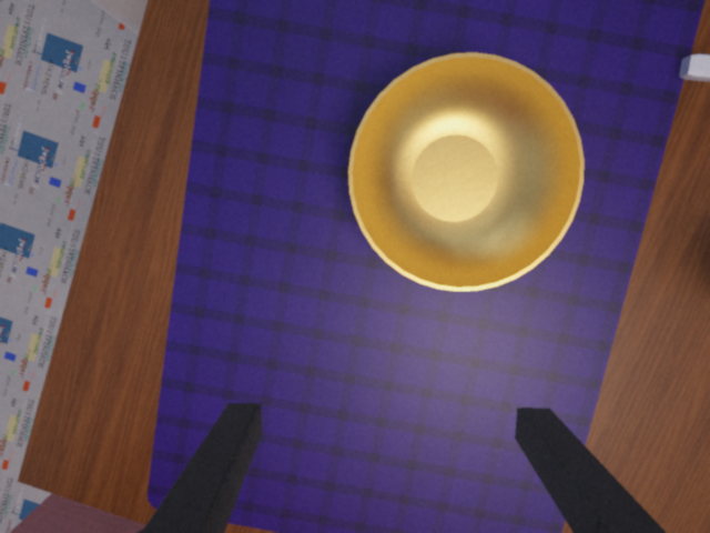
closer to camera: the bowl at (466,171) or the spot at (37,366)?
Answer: The bowl at (466,171)
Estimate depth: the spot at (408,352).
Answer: About 43.9 cm
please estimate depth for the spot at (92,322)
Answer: About 44.3 cm
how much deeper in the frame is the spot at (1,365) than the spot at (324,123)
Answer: About 70.8 cm
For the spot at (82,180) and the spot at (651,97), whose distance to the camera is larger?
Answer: The spot at (82,180)
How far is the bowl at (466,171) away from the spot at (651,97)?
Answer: About 16.8 cm
